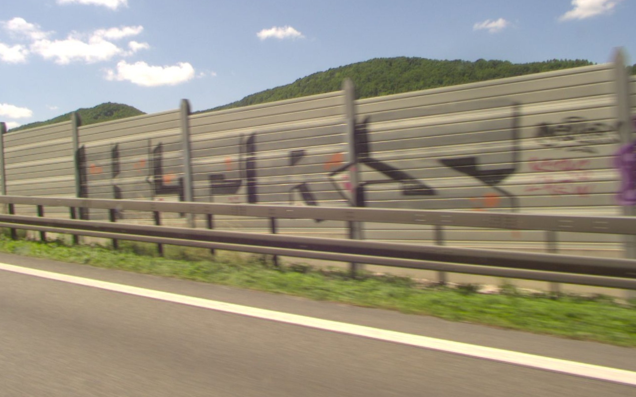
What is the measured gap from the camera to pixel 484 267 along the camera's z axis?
244 inches

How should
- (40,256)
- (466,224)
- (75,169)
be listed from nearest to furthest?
(466,224)
(40,256)
(75,169)

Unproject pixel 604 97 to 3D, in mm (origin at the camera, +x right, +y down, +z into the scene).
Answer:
(3961, -1362, 7202)

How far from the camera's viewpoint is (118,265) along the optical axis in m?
8.48

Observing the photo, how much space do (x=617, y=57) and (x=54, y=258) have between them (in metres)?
10.0

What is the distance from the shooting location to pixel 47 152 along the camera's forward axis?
43.9 ft

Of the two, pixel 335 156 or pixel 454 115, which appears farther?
pixel 335 156

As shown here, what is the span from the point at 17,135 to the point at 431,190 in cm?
1260

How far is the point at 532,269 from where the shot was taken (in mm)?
6000

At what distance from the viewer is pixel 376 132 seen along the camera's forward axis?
342 inches

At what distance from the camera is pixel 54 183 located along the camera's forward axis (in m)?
13.3

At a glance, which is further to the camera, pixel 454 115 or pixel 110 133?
pixel 110 133

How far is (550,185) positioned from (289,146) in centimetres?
448

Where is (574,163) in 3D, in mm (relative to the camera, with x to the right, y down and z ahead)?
(3664, -498, 7450)

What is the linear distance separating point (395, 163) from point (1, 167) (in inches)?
511

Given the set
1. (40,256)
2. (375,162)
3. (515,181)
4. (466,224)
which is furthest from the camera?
(40,256)

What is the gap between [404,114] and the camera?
8472 millimetres

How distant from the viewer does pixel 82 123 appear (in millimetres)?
12692

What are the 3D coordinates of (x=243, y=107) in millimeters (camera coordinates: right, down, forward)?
(-1526, -1796, 9852)

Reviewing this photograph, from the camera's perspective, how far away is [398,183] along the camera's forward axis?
28.1 ft

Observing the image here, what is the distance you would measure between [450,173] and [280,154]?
3.27 m

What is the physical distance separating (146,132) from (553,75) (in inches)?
335

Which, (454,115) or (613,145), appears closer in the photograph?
(613,145)
